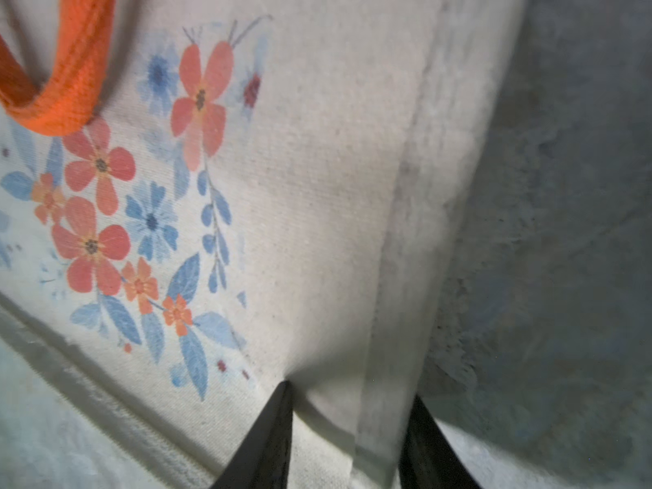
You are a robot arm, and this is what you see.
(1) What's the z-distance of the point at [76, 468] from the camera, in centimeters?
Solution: Depth: 21.6 cm.
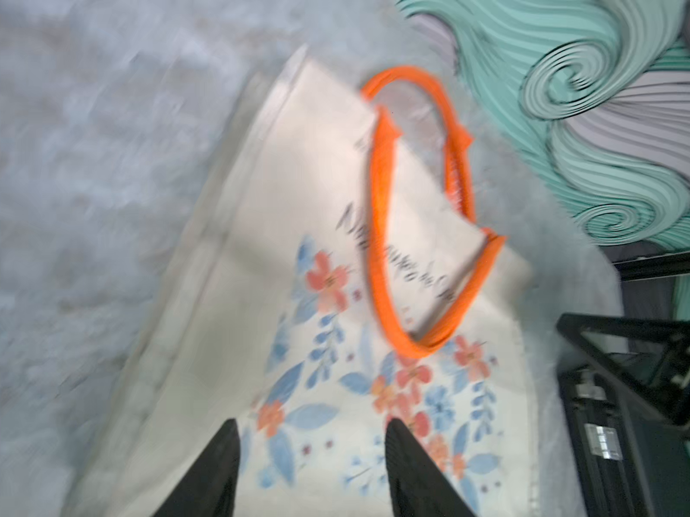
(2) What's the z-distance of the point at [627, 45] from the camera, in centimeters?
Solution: Depth: 41.6 cm.
